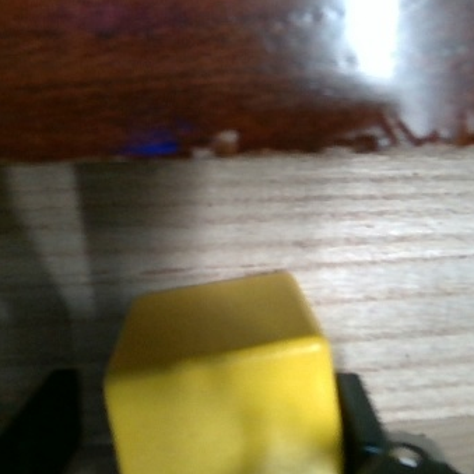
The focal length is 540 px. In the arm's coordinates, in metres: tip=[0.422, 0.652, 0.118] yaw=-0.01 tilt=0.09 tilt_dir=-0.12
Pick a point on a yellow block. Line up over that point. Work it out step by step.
Yellow block: at (224, 413)
Going straight down, the gripper lands at: (211, 394)
Offset right in the image: about 0.002 m
Offset up in the image: about 0.019 m, after correcting for the viewing angle (in raw pixels, the point is below the landing spot)
Image right, in the arm's axes = (cos(yaw), sin(yaw)) = (cos(-0.01), sin(-0.01)) = (1.000, -0.010)
Image up, in the arm's axes = (-sin(yaw), cos(yaw)) = (0.010, 1.000)
Move = offset right * image right + offset up * image up = 0.002 * (1.000, -0.010) + 0.019 * (0.010, 1.000) = (0.002, 0.019) m
Target = tip + move = (0.422, 0.652) + (0.002, 0.019) = (0.424, 0.671) m
Length of the move = sqrt(0.002^2 + 0.019^2) = 0.019 m
Already lined up (within 0.02 m)? 0.019 < 0.02, so yes
